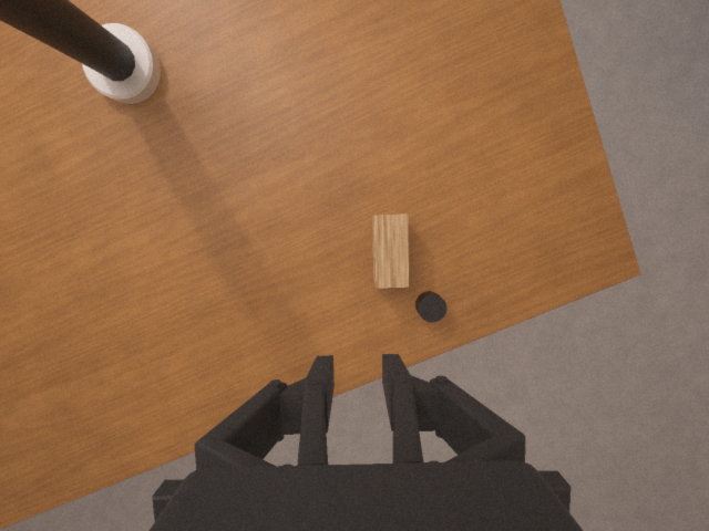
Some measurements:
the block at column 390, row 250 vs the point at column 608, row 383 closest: block at column 390, row 250
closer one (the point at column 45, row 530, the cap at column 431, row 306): cap at column 431, row 306
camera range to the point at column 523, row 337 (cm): 121.9
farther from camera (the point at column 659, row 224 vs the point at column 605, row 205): point at column 659, row 224
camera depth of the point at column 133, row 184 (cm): 44.8
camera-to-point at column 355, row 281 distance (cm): 47.0
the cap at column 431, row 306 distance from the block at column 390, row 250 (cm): 10.6
